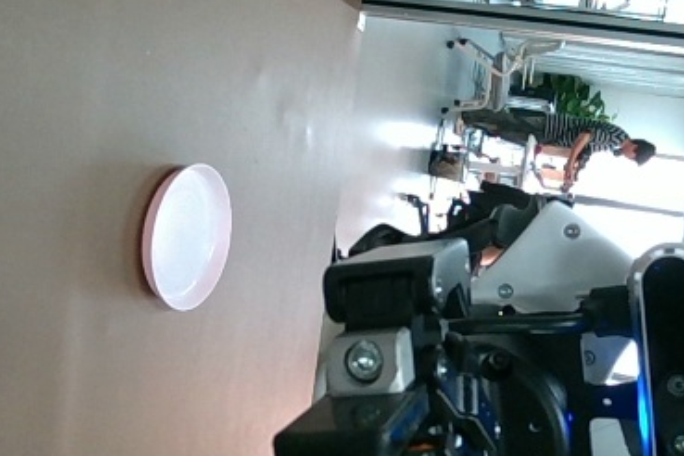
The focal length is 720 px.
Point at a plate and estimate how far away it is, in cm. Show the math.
Position in the image: (190, 215)
Edges: (172, 307), (201, 163)
Span in pixels = √((201 - 172)² + (307 - 163)²) = 147 px
True span ≈ 18.4 cm
Depth = focal length · true span / span in pixels = 720 · 18.4 / 147 = 90.1 cm
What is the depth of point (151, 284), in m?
0.849
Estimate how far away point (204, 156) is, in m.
0.935
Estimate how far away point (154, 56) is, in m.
0.791
